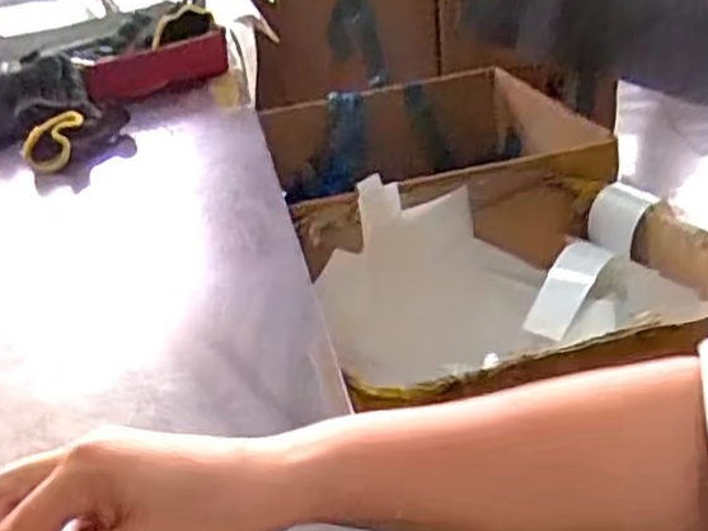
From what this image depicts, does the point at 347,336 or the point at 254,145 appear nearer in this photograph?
the point at 254,145

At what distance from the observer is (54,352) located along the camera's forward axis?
0.528 metres

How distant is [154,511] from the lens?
0.304 meters

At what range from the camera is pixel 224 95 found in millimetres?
1011

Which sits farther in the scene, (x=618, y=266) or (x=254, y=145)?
(x=618, y=266)

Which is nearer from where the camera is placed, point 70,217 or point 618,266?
point 70,217

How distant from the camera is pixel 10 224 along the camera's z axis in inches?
29.54

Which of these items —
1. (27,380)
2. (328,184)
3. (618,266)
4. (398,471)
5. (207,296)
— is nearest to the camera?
(398,471)

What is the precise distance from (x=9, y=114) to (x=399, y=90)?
37.07 inches

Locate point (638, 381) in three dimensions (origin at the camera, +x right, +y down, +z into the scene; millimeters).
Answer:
(126, 52, 371)

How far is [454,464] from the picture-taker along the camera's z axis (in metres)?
0.343

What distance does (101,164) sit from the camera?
0.855m

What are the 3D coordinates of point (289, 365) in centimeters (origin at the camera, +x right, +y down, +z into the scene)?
(-4.1, 6.3, 51.3)

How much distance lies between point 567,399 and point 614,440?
0.026m

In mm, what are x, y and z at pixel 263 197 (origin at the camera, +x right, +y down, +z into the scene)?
(-78, -58, 706)

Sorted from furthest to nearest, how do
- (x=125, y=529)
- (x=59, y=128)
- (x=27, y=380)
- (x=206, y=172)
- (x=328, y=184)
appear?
(x=328, y=184)
(x=59, y=128)
(x=206, y=172)
(x=27, y=380)
(x=125, y=529)

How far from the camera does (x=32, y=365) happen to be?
0.519 metres

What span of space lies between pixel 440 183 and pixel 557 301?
0.251m

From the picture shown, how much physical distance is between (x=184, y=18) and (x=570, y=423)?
37.06 inches

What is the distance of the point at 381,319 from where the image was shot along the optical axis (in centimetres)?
133.7

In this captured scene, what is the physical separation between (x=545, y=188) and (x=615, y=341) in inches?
17.53

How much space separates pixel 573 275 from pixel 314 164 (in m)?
0.823

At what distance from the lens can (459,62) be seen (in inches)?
70.52
